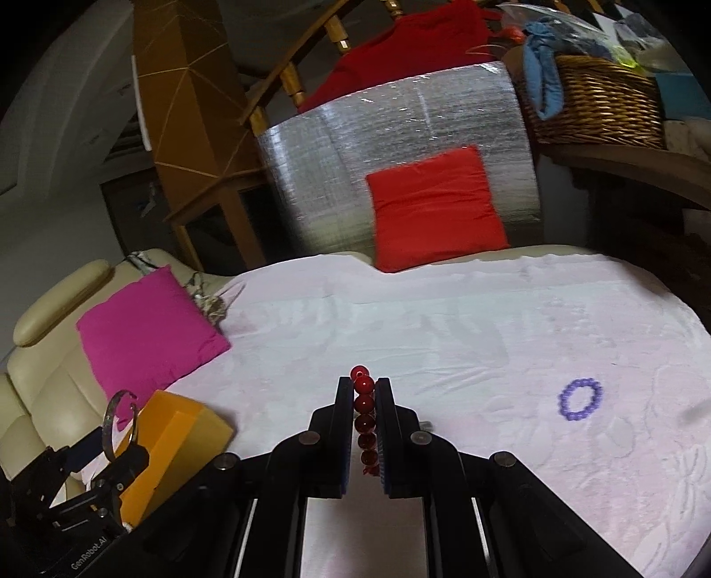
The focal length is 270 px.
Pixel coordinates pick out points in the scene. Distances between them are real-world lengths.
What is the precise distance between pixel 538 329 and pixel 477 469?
33.9 cm

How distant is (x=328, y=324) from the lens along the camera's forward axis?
1.791ft

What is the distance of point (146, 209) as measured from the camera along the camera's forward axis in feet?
10.57

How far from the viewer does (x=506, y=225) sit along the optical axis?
860 mm

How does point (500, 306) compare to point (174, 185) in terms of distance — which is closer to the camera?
point (500, 306)

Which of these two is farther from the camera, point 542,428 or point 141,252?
point 141,252

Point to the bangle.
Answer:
[109, 418]

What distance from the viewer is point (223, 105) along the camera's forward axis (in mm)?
812

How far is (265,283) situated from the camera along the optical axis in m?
0.75

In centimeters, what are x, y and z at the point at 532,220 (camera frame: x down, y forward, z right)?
(-33.9, 81.4, 63.0)

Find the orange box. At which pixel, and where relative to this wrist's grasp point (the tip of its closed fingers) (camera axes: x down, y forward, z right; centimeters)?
(178, 427), offset (16.7, 25.0, -32.6)

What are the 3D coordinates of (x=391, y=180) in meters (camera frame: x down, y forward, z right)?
(-0.453, 0.848, 0.107)

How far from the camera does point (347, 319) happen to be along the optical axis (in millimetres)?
538

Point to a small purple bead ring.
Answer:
(580, 399)

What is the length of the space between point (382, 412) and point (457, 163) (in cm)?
89.5

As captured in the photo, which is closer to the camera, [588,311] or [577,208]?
[588,311]

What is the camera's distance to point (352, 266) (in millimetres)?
702

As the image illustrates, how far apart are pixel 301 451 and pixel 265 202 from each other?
1.15 meters

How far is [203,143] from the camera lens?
772 millimetres

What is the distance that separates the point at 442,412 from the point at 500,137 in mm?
896

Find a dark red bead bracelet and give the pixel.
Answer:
[365,405]
